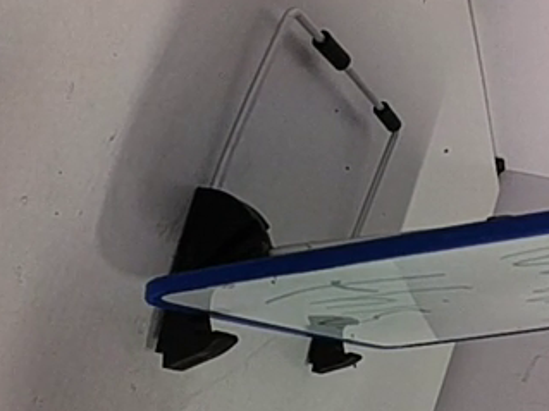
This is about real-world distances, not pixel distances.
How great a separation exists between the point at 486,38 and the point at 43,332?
63.2 cm

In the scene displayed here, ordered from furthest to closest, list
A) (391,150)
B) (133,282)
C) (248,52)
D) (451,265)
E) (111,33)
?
(391,150)
(248,52)
(133,282)
(111,33)
(451,265)

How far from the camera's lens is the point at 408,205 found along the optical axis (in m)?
0.49

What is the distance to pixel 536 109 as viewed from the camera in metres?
0.74

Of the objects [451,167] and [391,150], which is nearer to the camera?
[391,150]

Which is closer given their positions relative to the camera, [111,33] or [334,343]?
[111,33]

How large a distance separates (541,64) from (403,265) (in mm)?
605

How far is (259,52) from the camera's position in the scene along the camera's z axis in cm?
26.9

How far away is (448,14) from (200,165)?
345 mm

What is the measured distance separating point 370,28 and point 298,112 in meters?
0.10

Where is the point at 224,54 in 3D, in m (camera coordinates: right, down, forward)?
(-0.022, -0.065, 0.248)

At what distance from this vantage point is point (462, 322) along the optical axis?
305 millimetres

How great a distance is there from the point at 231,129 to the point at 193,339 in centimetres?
9.4

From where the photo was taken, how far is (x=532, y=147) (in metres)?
0.82

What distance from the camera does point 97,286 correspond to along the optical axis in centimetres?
20.6

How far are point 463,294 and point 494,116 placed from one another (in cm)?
64.8

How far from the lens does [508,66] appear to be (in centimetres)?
68.8

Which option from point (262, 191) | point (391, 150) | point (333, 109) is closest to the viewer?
point (262, 191)

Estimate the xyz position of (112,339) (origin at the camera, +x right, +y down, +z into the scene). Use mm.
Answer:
(-63, 50, 216)

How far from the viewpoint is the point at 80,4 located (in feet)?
0.59

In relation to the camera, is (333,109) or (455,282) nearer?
(455,282)

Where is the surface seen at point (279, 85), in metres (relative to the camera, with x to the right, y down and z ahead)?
(0.002, -0.060, 0.288)

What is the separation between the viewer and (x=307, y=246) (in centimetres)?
34.0
